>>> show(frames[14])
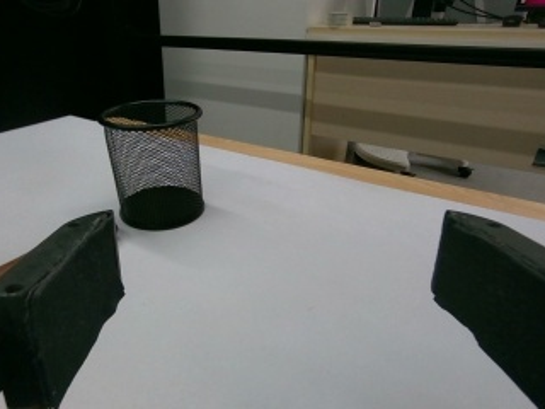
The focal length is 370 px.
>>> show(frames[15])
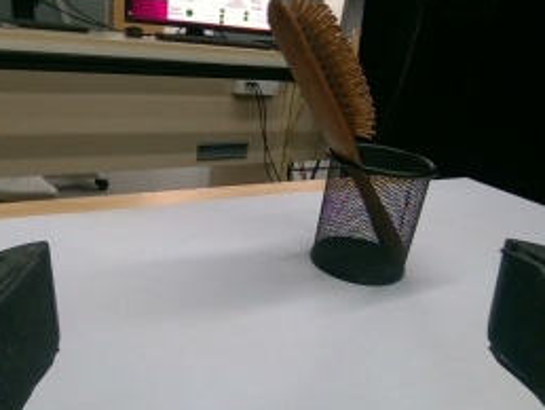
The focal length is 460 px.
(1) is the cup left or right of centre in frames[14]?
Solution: left
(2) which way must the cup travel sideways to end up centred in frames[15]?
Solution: left
